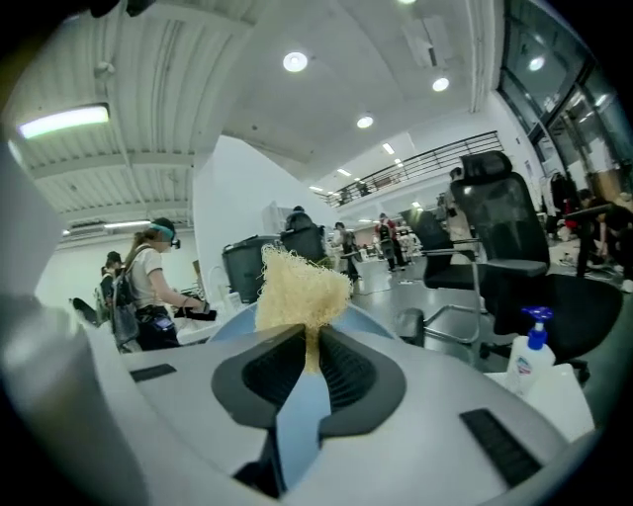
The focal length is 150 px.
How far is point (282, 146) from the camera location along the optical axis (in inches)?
201.70

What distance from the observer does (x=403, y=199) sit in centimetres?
438.2

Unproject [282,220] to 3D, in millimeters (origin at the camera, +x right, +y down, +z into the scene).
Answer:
(-676, -605, 2863)

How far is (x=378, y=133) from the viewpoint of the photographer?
410.1 cm

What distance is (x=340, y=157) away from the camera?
5.265 meters

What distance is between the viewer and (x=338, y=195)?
615.1cm

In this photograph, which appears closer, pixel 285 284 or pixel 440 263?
pixel 285 284

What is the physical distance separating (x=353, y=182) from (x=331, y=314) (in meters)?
6.459

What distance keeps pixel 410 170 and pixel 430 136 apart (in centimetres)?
129.5

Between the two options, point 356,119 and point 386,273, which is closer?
point 386,273

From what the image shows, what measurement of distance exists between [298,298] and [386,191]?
17.872ft

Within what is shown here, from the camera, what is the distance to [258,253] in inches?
53.36

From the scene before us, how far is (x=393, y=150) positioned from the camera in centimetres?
430.3

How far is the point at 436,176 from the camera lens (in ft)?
11.209

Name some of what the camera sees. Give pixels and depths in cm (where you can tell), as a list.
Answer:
- sponge (298,287): 10.3 cm
- blue plate (298,415)
- bottle (530,356)

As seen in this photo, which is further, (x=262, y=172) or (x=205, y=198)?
(x=262, y=172)

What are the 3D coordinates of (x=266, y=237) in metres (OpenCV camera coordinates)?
(-0.510, -0.141, 1.470)

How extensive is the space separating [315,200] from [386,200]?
253.5 cm
